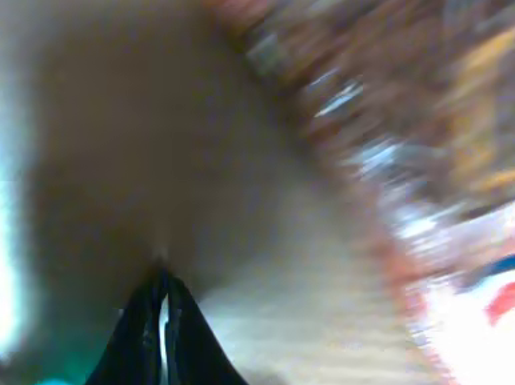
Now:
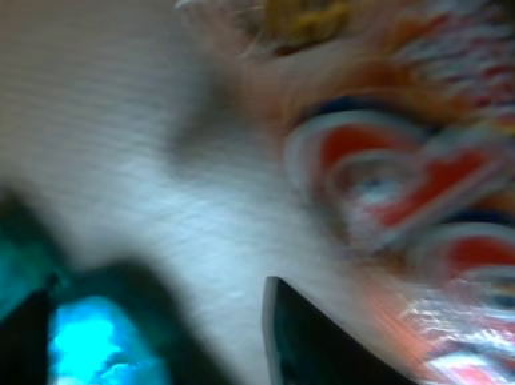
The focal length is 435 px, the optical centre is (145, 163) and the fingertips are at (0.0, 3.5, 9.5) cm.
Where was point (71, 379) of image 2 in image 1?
out of view
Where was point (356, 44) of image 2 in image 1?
out of view
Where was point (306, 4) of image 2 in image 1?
[500, 164]
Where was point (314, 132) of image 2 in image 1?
[483, 290]
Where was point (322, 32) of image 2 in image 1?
[512, 190]
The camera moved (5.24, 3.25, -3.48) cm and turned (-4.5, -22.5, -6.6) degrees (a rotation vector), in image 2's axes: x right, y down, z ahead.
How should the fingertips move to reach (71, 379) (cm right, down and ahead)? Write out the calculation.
Same point in image 1: out of view, so can't triangulate
Depth ≈ 13.4 cm
Right of the camera = (x − centre x) × depth ÷ focal length = (71 − 145) × 13.4 ÷ 435 = -2.3 cm
Down from the camera = (y − centre y) × depth ÷ focal length = (379 − 163) × 13.4 ÷ 435 = 6.7 cm
Offset = (right, down, depth) − fingertips = (-2.3, 6.7, 13.4) − (0.0, 3.5, 9.5) = (-2.3, 3.2, 3.9) cm
Would closing now pinch that exact spot? no
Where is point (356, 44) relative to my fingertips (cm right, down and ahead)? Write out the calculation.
Same point in image 1: out of view, so can't triangulate
Depth ≈ 7.7 cm
Right of the camera = (x − centre x) × depth ÷ focal length = (356 − 145) × 7.7 ÷ 435 = 3.7 cm
Down from the camera = (y − centre y) × depth ÷ focal length = (44 − 163) × 7.7 ÷ 435 = -2.1 cm
Offset = (right, down, depth) − fingertips = (3.7, -2.1, 7.7) − (0.0, 3.5, 9.5) = (3.7, -5.6, -1.8) cm
Would closing now pinch that exact spot? no
